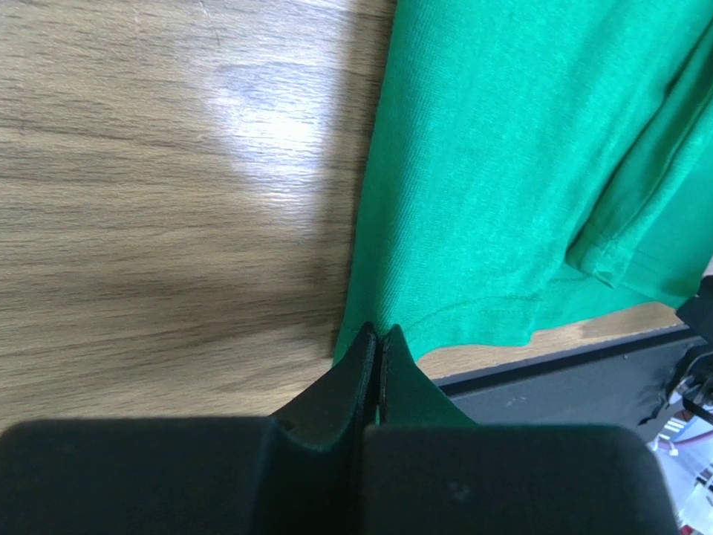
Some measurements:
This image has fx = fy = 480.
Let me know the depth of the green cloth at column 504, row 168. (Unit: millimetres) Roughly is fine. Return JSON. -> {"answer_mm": 160}
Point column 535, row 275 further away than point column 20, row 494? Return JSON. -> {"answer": true}
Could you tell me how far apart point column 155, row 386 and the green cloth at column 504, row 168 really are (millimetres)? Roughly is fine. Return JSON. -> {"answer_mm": 128}
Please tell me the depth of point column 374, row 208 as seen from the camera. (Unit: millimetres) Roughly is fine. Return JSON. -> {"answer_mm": 140}
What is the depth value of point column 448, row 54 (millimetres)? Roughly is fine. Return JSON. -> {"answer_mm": 124}
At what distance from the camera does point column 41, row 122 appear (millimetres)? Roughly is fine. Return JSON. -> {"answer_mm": 99}
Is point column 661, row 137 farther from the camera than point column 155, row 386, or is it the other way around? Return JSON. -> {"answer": "point column 661, row 137"}
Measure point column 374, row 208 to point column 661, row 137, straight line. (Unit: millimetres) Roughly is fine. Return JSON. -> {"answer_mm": 133}
